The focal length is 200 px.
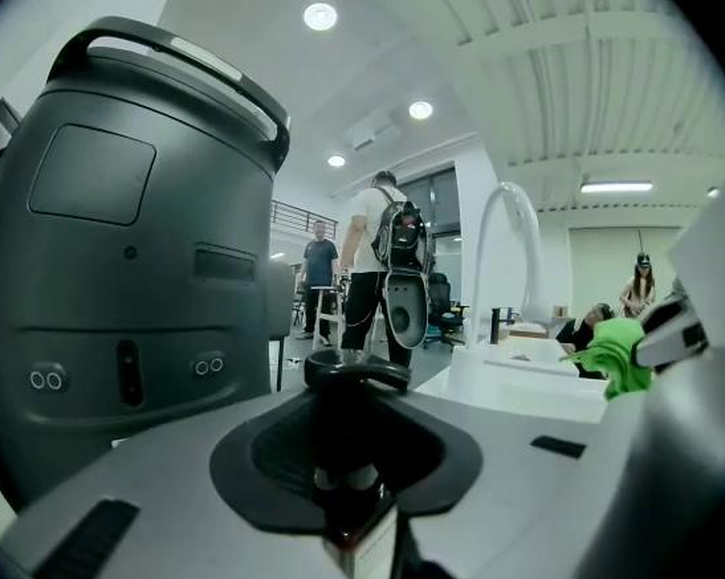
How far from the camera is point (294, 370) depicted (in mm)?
1556

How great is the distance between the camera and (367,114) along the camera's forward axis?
3.788 meters

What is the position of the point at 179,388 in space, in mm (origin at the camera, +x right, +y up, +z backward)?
(-258, -146, -199)

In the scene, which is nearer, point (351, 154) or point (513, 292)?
point (513, 292)

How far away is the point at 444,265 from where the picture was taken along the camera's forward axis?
512.3 cm

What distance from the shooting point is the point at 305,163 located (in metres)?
5.381

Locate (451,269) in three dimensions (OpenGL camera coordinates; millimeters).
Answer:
(2304, 511, -4993)

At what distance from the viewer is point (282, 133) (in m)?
0.319

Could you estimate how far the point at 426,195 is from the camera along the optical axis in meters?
5.397

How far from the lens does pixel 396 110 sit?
11.901 ft

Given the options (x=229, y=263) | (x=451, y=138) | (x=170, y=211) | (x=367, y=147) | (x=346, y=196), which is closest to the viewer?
(x=170, y=211)

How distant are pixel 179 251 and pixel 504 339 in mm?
1366

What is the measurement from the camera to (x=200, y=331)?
0.236 meters

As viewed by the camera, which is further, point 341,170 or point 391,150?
point 341,170

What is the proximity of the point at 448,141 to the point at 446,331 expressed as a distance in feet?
15.478

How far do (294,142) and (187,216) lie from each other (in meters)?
5.932

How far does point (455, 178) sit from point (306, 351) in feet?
18.206

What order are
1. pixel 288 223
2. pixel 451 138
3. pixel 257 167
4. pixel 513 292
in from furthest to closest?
pixel 288 223, pixel 451 138, pixel 513 292, pixel 257 167

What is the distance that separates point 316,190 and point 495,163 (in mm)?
5681

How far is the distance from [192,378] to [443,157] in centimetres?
623.9

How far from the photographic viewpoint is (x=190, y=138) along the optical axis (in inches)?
7.50

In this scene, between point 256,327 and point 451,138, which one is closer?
point 256,327

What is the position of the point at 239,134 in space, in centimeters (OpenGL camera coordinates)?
(-21.8, 28.8, -26.7)
